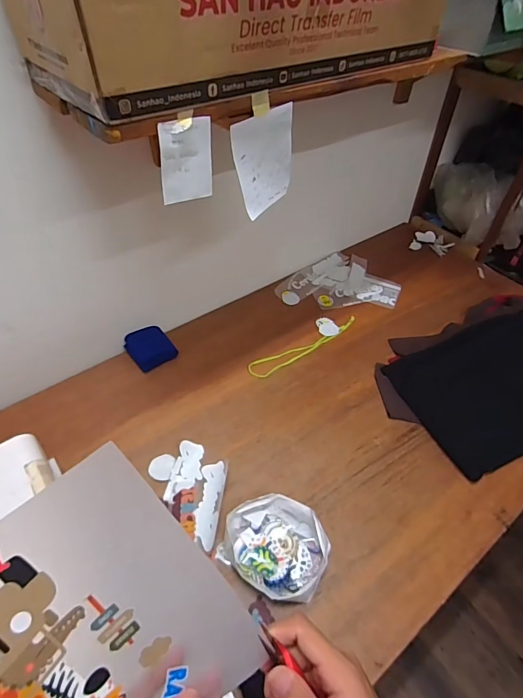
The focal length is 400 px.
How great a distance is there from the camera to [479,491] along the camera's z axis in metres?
0.867

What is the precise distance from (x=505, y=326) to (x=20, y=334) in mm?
1242

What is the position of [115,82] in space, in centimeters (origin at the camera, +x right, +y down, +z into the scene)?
(-16.3, -29.7, 44.5)

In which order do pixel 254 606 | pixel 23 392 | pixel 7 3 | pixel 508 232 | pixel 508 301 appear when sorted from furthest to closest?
pixel 508 232, pixel 508 301, pixel 23 392, pixel 254 606, pixel 7 3

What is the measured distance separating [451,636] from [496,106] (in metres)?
1.777

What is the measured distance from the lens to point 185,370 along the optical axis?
107.5 cm

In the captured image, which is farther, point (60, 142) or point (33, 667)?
point (60, 142)

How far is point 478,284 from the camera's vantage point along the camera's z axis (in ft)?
4.481

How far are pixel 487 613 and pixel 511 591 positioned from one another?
0.133m

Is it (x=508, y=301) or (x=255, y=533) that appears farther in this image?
(x=508, y=301)

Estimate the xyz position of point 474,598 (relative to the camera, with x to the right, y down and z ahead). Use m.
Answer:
(0.763, 0.892, 1.426)

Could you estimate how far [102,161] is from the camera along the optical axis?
2.869 feet

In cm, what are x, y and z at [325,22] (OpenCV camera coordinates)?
(9.0, -45.8, 55.9)

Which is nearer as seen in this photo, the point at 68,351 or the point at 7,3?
the point at 7,3

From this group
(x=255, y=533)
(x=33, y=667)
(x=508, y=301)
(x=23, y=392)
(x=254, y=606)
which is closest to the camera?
(x=33, y=667)

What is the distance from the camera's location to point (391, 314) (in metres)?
1.243

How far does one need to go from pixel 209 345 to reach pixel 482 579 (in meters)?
1.343

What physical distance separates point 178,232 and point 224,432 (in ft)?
1.760

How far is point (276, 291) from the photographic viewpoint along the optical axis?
1.307m

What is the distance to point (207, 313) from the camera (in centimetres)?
122.5

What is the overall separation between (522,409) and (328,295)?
62.5cm

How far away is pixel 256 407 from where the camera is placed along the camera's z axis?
3.266 feet

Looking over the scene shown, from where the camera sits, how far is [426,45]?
70.1cm
